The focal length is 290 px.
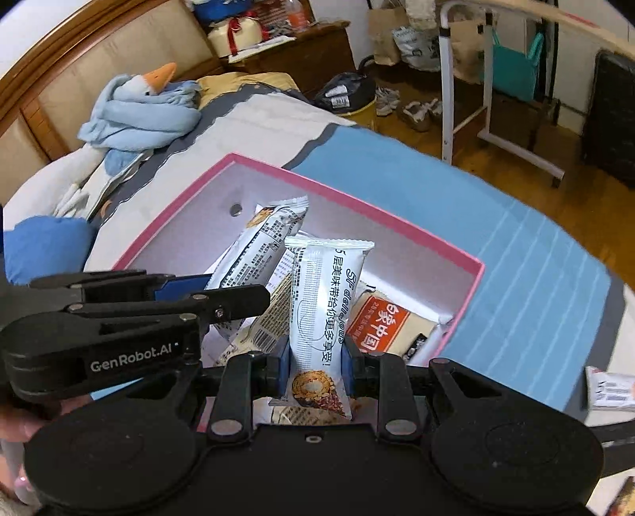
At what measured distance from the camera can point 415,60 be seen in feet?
3.516

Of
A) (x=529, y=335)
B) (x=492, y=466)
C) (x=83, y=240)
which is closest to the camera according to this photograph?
(x=492, y=466)

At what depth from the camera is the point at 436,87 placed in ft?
3.996

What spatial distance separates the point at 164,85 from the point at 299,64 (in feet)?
1.537

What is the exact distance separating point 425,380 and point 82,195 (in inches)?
34.72

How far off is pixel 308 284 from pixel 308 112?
549mm

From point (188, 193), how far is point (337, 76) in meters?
0.901

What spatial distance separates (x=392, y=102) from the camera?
1186mm

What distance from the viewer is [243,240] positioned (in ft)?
0.588

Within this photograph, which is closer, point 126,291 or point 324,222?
point 126,291

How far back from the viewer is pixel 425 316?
9.87 inches

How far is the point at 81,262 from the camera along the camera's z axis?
52.2 cm

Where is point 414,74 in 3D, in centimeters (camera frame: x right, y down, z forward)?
(58.2, -113.0, 131.7)

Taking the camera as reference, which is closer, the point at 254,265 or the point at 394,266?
the point at 254,265

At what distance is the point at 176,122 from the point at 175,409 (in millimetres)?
779

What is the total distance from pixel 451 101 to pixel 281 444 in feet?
2.858

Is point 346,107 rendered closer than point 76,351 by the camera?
No

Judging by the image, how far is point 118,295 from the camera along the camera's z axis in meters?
0.154

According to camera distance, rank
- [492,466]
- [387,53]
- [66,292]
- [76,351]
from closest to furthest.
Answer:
1. [492,466]
2. [76,351]
3. [66,292]
4. [387,53]

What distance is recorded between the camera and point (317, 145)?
475 mm

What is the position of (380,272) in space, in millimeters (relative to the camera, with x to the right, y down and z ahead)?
(63, -1, 267)

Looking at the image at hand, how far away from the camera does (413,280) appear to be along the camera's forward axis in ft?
0.795

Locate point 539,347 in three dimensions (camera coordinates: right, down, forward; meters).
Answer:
(0.219, 0.070, 0.213)
